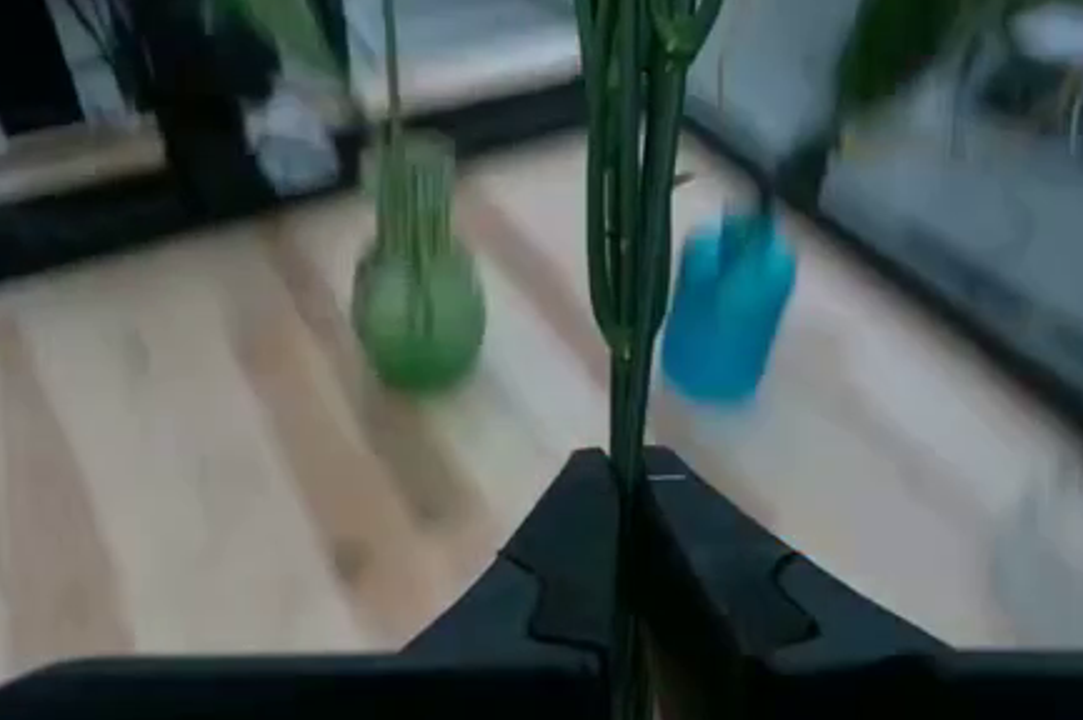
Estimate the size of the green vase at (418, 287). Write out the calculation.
Physical size ≈ 13.5 cm
Edge pixels: (418, 136), (418, 391)
Apparent size = 391 - 136 = 255 px
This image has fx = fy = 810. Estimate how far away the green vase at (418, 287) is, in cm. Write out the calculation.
Distance = focal length * physical size / apparent size = 810 * 13.5 / 255 = 42.9 cm
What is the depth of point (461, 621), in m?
0.062
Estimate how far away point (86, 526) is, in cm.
38.7
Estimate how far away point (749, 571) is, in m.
0.070
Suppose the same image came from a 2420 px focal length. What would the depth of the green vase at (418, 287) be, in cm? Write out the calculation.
Distance = focal length * physical size / apparent size = 2420 * 13.5 / 255 = 128.1 cm
